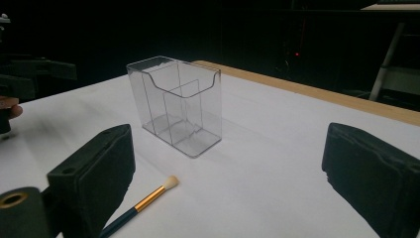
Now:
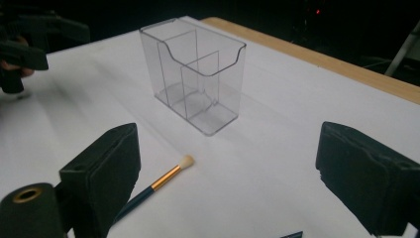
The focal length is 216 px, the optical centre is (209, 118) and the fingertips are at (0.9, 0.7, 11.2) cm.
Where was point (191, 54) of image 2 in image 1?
[174, 84]
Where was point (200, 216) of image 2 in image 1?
[184, 234]
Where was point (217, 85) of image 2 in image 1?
[200, 113]
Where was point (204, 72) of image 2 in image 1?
[184, 95]
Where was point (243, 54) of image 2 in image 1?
[218, 78]
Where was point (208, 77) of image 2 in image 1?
[188, 99]
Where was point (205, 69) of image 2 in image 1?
[185, 93]
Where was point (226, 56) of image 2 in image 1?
[204, 81]
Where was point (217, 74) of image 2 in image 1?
[197, 96]
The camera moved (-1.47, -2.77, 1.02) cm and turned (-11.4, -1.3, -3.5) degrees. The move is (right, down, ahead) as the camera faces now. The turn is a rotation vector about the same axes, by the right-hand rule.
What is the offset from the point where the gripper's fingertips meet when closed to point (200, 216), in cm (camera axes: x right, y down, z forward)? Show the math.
In image 1: (184, 234)
Lens distortion: small
With the camera's turn undone = (184, 234) rotated by (11.4, 1.3, 3.5) degrees = (186, 182)
Disparity in y = 182 - 216 = -34 px
Pixels from centre = 182 - 118 = 64 px
Depth = (focal length * move down - pixels from centre * move ahead) / disparity = (216 * (-2.77) - 64 * 1.02) / (-34) = (-598.32 - 65.28) / (-34) = -663.6 / (-34) = 19.5 cm
Right of the camera = (x - centre x) * depth / focal length = (200 - 209) * 19.5 / 216 = -0.8 cm
Down from the camera = (y - centre y) * depth / focal length = (216 - 118) * 19.5 / 216 = 8.8 cm
From the fingertips = (right, down, depth) - fingertips = (-0.8, 8.8, 19.5) - (0.9, 0.7, 11.2) = (-1.7, 8.1, 8.3) cm
Would the fingertips close on that exact spot? no
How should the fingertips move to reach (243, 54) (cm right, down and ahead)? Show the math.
In image 1: (218, 78)
Lens distortion: small
With the camera's turn undone = (218, 78) rotated by (11.4, 1.3, 3.5) degrees = (228, 32)
Disparity in y = 32 - 54 = -22 px
Pixels from centre = 32 - 118 = -86 px
Depth = (focal length * move down - pixels from centre * move ahead) / disparity = (216 * (-2.77) - (-86) * 1.02) / (-22) = (-598.32 - (-87.72)) / (-22) = -510.6 / (-22) = 23.2 cm
Right of the camera = (x - centre x) * depth / focal length = (243 - 209) * 23.2 / 216 = 3.7 cm
Down from the camera = (y - centre y) * depth / focal length = (54 - 118) * 23.2 / 216 = -6.9 cm
From the fingertips = (right, down, depth) - fingertips = (3.7, -6.9, 23.2) - (0.9, 0.7, 11.2) = (2.8, -7.6, 12.0) cm
Would the fingertips close on that exact spot? no
